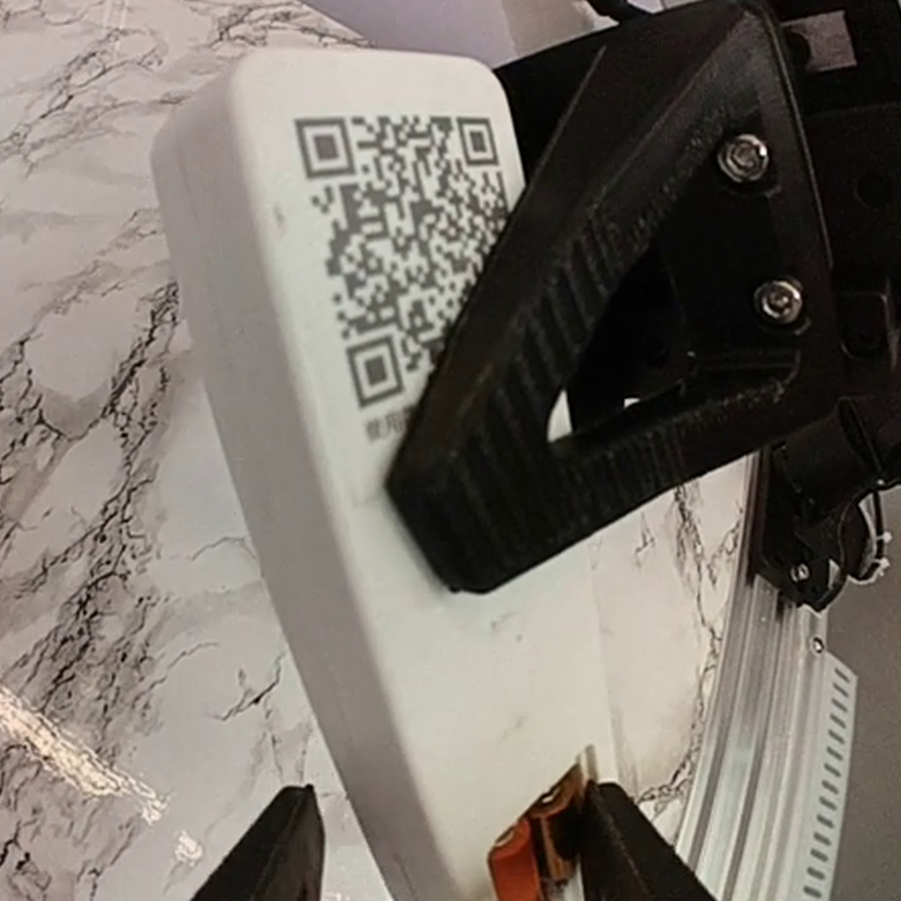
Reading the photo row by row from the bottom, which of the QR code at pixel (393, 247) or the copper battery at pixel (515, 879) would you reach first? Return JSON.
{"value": "the copper battery"}
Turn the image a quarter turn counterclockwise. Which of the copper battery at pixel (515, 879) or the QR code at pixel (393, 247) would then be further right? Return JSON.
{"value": "the copper battery"}
